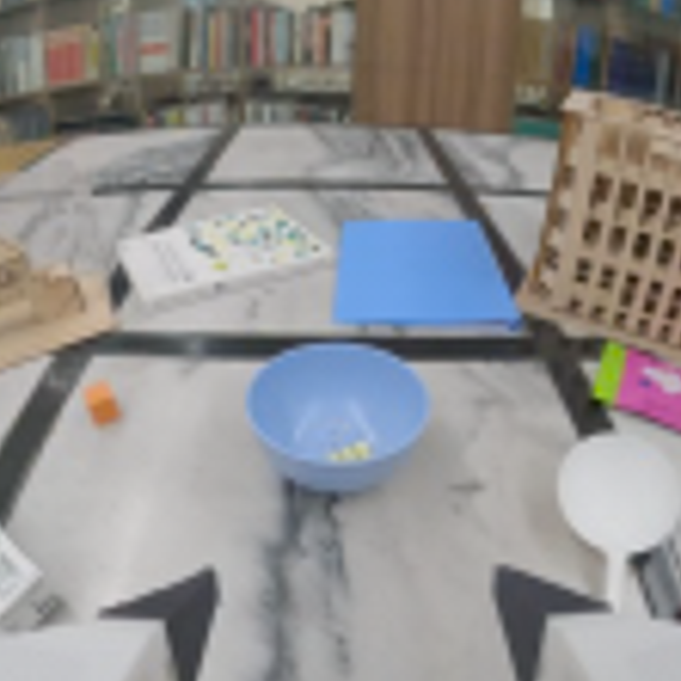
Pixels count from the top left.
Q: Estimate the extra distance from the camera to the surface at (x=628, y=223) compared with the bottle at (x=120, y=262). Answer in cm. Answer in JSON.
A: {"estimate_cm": null}
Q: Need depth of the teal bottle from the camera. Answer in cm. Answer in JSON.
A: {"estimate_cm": null}
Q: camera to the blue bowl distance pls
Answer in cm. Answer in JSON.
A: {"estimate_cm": 50.1}
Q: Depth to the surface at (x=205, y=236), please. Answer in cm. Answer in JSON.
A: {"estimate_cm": 82.0}
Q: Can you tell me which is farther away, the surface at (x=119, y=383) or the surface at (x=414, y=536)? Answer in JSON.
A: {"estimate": "surface at (x=119, y=383)"}
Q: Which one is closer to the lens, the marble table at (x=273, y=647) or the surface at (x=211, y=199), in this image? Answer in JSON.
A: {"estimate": "marble table at (x=273, y=647)"}
